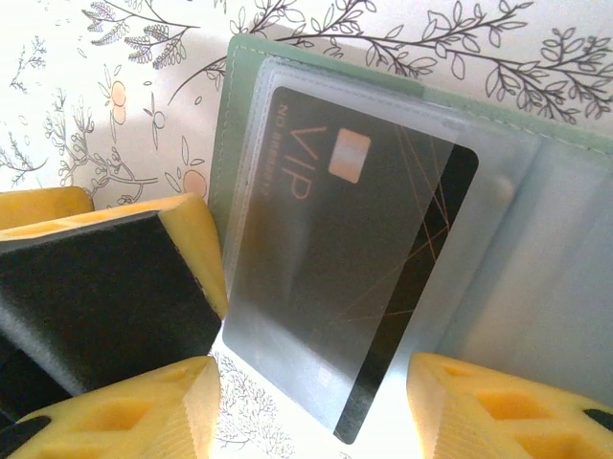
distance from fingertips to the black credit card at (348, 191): 4.6 centimeters.
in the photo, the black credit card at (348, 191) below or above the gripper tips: Above.
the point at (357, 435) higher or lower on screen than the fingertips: Lower.
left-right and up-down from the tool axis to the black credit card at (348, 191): Right 0.9 centimeters and up 4.1 centimeters.
